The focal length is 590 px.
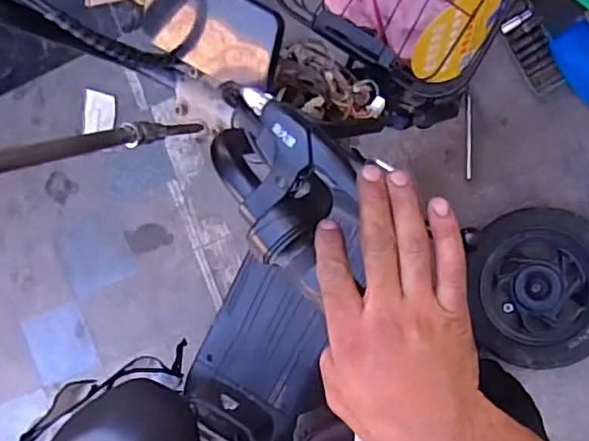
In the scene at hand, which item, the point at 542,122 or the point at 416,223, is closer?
the point at 416,223

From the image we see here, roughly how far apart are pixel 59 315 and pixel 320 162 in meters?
1.616

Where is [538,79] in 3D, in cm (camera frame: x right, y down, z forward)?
(58.9, -33.9, 138.3)

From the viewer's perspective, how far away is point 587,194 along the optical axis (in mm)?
1338

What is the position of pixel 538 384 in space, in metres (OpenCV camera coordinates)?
(0.621, 0.417, 1.400)

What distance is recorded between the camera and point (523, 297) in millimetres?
1327

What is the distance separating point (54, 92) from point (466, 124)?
1.152m

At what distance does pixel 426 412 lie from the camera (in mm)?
328

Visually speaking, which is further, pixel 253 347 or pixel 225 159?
pixel 253 347

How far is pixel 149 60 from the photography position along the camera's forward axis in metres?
0.615

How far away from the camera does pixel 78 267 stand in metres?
1.807

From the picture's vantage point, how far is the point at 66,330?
180.3 centimetres

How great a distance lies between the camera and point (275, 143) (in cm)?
39.9

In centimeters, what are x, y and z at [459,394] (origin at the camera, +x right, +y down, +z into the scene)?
(9.9, 10.4, 33.4)

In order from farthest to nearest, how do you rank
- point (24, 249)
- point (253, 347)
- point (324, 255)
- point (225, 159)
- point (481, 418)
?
point (24, 249), point (253, 347), point (225, 159), point (324, 255), point (481, 418)

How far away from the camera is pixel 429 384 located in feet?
1.088

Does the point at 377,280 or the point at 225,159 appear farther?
the point at 225,159

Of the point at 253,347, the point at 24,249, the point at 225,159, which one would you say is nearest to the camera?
the point at 225,159

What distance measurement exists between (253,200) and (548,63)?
3.930ft

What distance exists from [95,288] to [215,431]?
817mm

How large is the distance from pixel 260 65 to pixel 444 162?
3.181 ft

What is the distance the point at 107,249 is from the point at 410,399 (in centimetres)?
156.0

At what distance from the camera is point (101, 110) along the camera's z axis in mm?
1794
